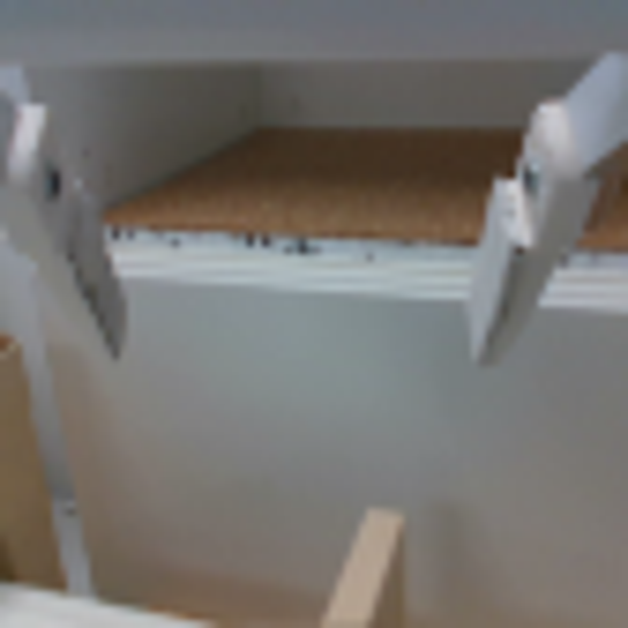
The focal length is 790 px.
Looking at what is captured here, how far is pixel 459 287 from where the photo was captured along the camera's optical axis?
405 mm

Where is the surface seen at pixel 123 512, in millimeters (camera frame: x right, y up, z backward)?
(-131, -130, -521)

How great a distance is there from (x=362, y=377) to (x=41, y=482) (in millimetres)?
199

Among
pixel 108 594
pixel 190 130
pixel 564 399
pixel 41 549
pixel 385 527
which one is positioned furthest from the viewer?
pixel 190 130

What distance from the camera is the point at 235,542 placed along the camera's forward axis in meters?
0.502

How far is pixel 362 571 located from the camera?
0.306m

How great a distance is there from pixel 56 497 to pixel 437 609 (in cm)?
41.2

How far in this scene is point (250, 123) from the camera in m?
0.781

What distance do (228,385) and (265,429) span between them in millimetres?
35

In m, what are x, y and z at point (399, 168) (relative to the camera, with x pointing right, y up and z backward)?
(0.061, 0.115, -0.613)

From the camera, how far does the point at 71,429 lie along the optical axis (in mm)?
507

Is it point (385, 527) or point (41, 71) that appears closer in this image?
point (385, 527)

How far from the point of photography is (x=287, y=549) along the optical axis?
0.492 meters

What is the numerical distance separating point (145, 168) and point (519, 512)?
0.357 metres

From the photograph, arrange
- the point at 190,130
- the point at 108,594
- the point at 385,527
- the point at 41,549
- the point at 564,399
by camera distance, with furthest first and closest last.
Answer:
the point at 190,130 → the point at 108,594 → the point at 41,549 → the point at 564,399 → the point at 385,527

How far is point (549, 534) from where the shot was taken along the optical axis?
432 mm

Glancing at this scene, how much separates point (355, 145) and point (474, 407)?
1.152 feet

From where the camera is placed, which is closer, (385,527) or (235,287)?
(385,527)

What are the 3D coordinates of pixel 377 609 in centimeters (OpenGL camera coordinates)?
(2.1, -11.0, -29.5)

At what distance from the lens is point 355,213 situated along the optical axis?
50.1 centimetres

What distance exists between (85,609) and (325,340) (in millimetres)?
179

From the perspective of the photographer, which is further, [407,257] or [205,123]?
[205,123]

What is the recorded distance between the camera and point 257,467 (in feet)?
1.556
